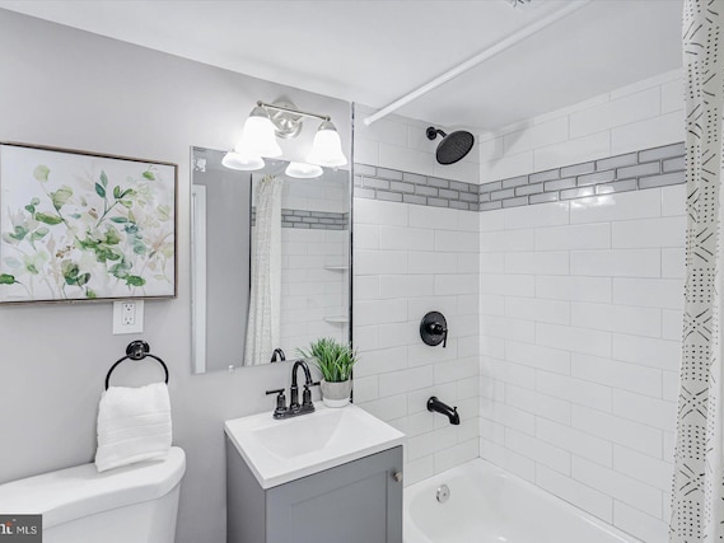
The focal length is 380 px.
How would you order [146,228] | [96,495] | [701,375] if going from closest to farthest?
[701,375] < [96,495] < [146,228]

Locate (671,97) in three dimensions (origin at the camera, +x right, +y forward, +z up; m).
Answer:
(1.23, 1.52, 0.69)

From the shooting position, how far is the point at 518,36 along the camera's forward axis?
117 cm

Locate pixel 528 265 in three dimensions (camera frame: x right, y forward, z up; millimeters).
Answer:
(892, 2048, 34)

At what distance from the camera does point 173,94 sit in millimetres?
1428

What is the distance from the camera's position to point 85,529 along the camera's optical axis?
3.58 ft

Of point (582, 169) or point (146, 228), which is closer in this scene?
point (146, 228)

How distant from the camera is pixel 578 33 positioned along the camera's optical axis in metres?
1.29

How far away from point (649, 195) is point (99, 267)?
2110mm

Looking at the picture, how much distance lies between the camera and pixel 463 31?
129 cm

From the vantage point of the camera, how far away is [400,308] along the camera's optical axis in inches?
77.8

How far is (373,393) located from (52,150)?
158cm

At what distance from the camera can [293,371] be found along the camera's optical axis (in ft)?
5.32

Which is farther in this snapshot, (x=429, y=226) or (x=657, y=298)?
(x=429, y=226)

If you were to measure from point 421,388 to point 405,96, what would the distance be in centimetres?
147

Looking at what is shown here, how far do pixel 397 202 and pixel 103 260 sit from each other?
1.29 meters

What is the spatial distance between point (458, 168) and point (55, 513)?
2.21m

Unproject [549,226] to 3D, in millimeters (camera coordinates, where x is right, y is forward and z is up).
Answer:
(954, 1953, 227)

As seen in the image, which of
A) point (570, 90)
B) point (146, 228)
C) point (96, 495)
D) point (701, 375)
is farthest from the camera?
point (570, 90)

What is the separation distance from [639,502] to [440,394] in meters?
0.93

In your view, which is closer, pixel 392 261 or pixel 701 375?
pixel 701 375

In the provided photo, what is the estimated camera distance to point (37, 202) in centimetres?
120

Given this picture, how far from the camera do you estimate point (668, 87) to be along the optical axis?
153cm
